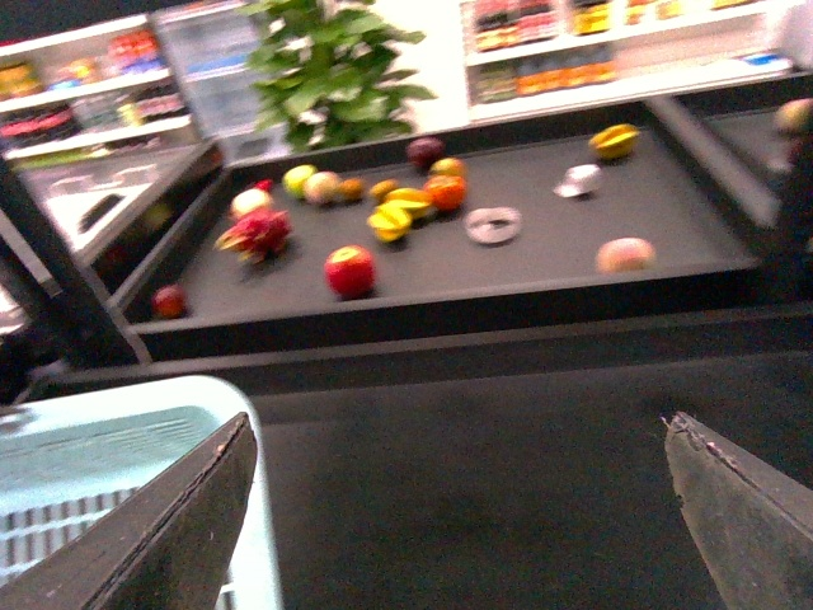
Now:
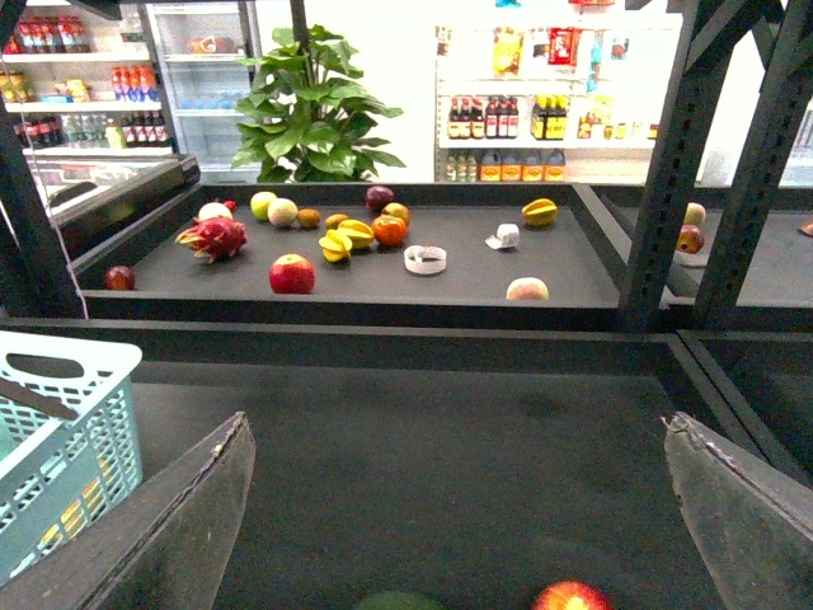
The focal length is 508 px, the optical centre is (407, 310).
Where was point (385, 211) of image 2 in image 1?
[437, 171]
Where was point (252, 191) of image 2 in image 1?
[285, 165]
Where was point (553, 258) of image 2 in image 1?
[641, 201]
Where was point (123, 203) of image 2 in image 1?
[157, 207]
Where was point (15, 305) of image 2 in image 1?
[71, 356]
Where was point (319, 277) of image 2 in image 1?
[378, 266]
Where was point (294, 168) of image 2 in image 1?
[319, 121]
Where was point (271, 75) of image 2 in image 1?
[277, 21]
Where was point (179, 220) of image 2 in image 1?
[216, 211]
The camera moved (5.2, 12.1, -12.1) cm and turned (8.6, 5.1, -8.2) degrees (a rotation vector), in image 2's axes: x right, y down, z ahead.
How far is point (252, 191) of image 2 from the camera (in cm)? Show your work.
Match in image 1: (285, 165)
Lens distortion: small
With the camera's turn undone = (285, 165) rotated by (-8.6, -5.1, 8.2) degrees = (258, 223)
Shift in y = 223 - 191 = 32 px
Pixels from centre = 223 - 310 = -87 px
Depth = (focal length * move down - pixels from centre * move ahead) / shift = (508 * 12.1 - (-87) * (-12.1)) / 32 = (6146.8 - 1052.7) / 32 = 5094.1 / 32 = 159.2 cm
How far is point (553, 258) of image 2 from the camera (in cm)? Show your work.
Match in image 1: (641, 201)
Lens distortion: small
With the camera's turn undone = (641, 201) rotated by (-8.6, -5.1, 8.2) degrees = (592, 310)
Shift in y = 310 - 258 = 52 px
Pixels from centre = 310 - 310 = 0 px
Depth = (focal length * move down - pixels from centre * move ahead) / shift = (508 * 12.1 - 0 * (-12.1)) / 52 = (6146.8 - 0) / 52 = 6146.8 / 52 = 118.2 cm
